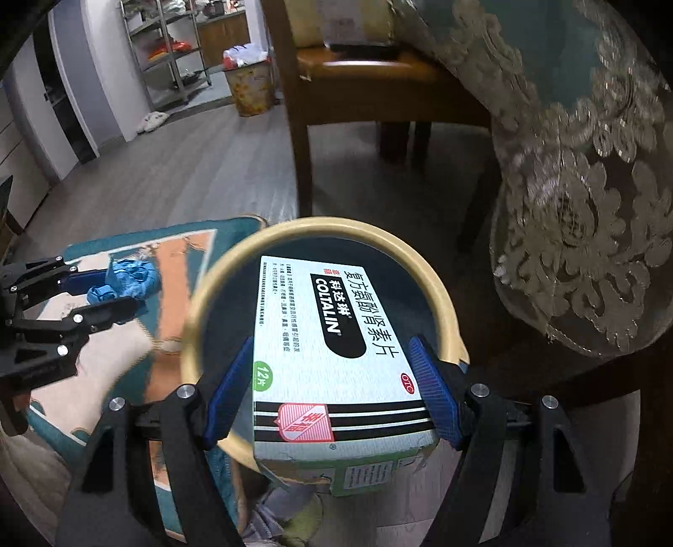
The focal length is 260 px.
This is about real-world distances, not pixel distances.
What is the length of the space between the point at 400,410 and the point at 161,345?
0.28 metres

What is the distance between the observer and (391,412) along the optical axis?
0.284ft

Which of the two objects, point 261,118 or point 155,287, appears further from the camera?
point 261,118

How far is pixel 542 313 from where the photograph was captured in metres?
0.15

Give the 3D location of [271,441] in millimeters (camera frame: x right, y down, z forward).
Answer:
(-20, 52, 68)

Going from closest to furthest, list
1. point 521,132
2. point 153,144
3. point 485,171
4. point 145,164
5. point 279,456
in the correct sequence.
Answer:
point 279,456 < point 521,132 < point 485,171 < point 145,164 < point 153,144

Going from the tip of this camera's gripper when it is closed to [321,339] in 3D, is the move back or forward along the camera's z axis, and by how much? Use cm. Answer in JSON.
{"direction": "back", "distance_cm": 1.9}

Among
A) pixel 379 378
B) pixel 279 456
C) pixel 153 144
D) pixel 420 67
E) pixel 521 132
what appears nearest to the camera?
pixel 279 456

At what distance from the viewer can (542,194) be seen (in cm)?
12.3

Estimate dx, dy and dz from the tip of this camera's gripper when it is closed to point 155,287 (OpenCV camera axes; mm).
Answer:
(-130, -28, 26)

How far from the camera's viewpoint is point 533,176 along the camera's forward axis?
0.13 meters

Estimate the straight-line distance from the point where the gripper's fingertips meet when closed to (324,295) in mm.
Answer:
28

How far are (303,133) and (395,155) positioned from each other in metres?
0.57

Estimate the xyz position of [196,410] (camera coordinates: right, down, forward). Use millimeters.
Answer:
(-43, 42, 64)

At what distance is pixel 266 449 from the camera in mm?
65

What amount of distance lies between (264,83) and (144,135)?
3.419 feet

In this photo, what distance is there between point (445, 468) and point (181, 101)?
2570mm

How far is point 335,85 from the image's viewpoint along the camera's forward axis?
0.25 m

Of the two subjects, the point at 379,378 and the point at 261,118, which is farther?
the point at 261,118

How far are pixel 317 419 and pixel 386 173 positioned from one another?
0.78 m

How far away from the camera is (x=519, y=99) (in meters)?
0.13

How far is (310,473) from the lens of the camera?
0.223ft

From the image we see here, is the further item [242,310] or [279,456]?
[242,310]

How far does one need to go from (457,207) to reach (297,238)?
1.866ft

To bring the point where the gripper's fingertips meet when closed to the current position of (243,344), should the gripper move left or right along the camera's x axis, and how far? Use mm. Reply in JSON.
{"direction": "left", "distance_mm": 38}

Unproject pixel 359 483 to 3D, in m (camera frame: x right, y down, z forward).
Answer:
(0.010, 0.079, 0.074)

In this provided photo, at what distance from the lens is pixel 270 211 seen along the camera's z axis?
0.68m
